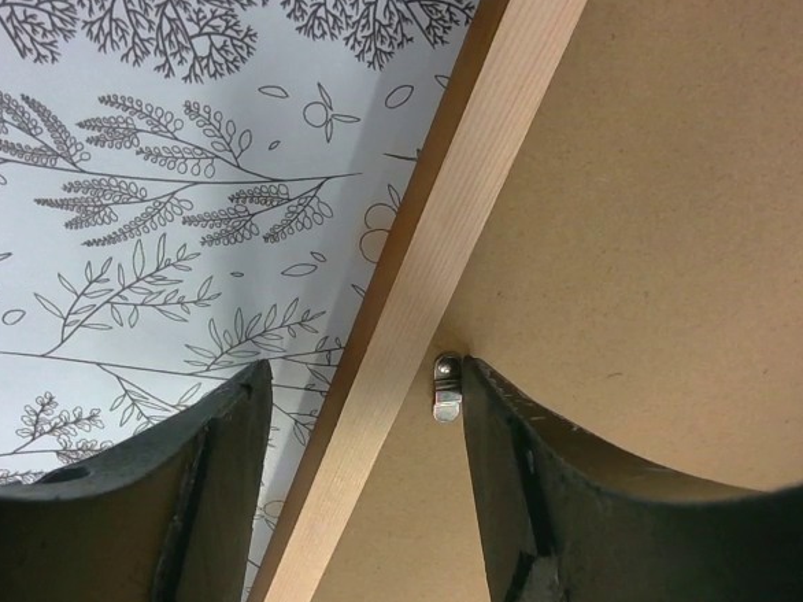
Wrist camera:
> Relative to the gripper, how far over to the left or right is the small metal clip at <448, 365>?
2.3 centimeters to the right, more or less.
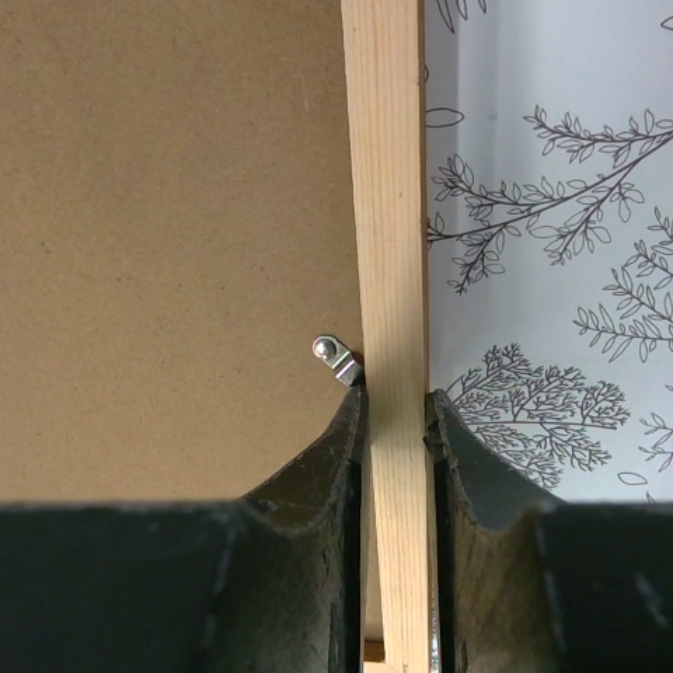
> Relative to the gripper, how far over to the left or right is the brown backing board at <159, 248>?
6.3 centimeters to the left, more or less.
